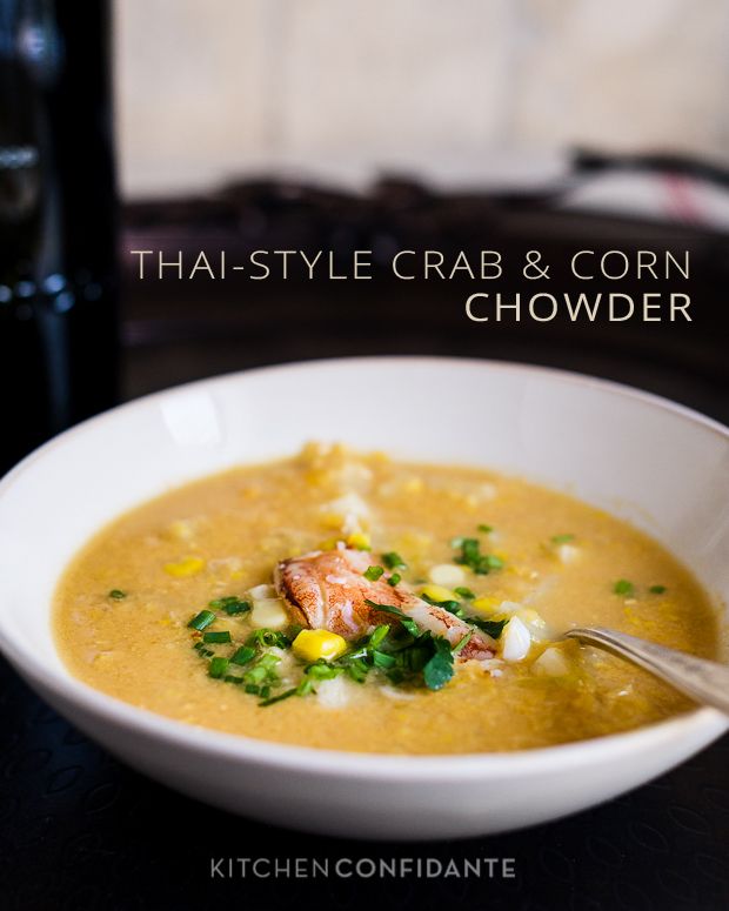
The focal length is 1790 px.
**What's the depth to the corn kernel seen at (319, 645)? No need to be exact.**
About 36 centimeters.

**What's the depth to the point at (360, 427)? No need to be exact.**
About 48 centimeters.

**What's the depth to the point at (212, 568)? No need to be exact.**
About 41 centimeters.

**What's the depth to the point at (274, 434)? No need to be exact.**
About 47 centimeters.

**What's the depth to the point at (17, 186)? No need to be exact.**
About 46 centimeters.

